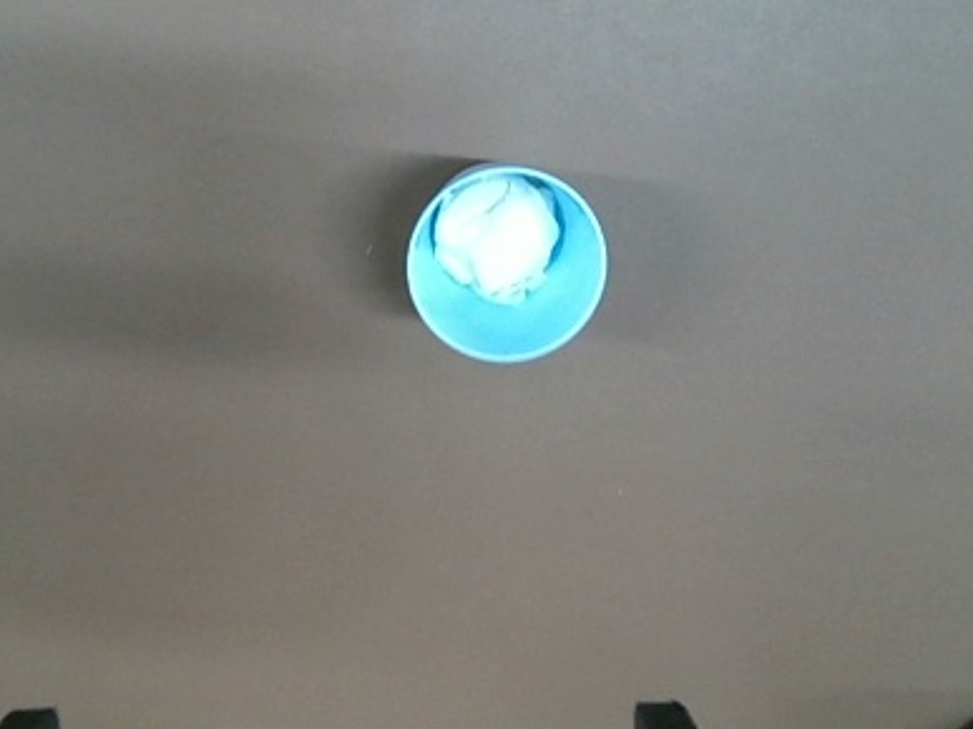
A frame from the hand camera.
[INFO] the blue cup at (491, 333) distance from lens: 423 millimeters.
[INFO] the blue cup at (491, 333) est. width: 85 millimeters.
